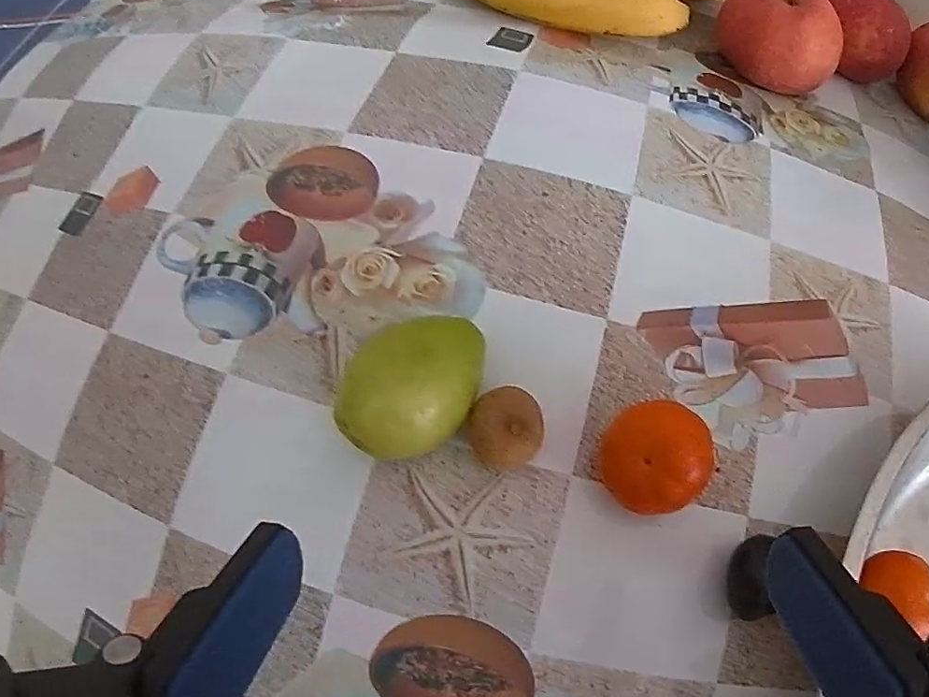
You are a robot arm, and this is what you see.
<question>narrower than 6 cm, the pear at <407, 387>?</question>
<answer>Yes</answer>
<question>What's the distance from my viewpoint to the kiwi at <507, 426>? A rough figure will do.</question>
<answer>Around 18 cm.</answer>
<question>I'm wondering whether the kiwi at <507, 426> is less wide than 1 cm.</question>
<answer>No</answer>
